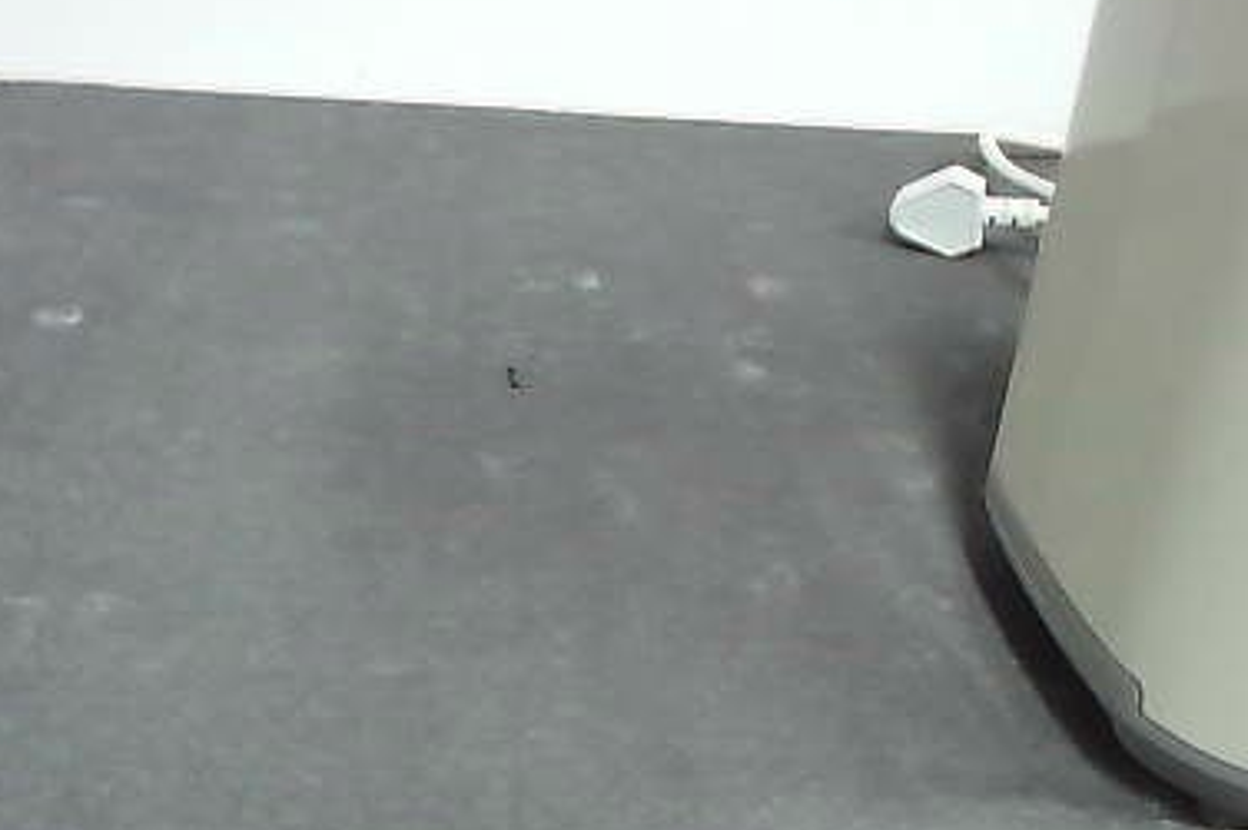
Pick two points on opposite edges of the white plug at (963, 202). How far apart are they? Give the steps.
Physical size ≈ 3.4 cm
Opposite edges: (949, 166), (981, 246)
Size in the image = √((981 - 949)² + (246 - 166)²) = 86 px
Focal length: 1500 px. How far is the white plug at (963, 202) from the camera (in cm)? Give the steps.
Distance from the camera = focal length × physical size / size in the image = 1500 × 3.4 / 86 = 59.3 cm
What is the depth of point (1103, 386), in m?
0.32
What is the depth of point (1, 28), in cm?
66.2
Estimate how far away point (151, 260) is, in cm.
52.8
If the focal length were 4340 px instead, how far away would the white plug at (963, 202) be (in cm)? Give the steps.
Distance from the camera = focal length × physical size / size in the image = 4340 × 3.4 / 86 = 171.6 cm
